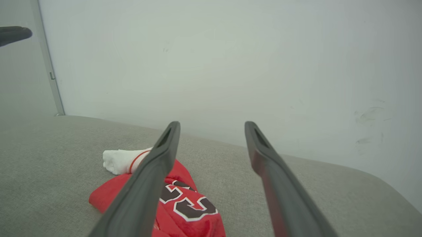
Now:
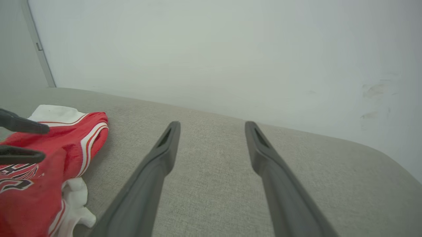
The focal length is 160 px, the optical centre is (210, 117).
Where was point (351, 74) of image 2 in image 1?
[342, 103]
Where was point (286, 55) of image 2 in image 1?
[280, 87]
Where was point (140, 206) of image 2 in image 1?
on the gripper
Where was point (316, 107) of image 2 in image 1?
[312, 133]
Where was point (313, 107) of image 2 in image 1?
[310, 133]
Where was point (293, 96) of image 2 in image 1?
[289, 123]
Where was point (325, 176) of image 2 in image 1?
[321, 204]
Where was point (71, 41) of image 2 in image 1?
[83, 72]
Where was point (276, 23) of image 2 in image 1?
[270, 59]
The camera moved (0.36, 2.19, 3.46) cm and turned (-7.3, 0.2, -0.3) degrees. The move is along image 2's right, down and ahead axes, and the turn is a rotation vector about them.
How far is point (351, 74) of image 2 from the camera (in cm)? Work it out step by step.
Match in image 1: (342, 103)
Lens distortion: too large to triangulate
Estimated depth ≈ 48.5 cm
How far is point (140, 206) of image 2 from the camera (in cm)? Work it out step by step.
Match in image 1: it moves with the camera, so can't triangulate
Estimated depth ≈ 6.0 cm
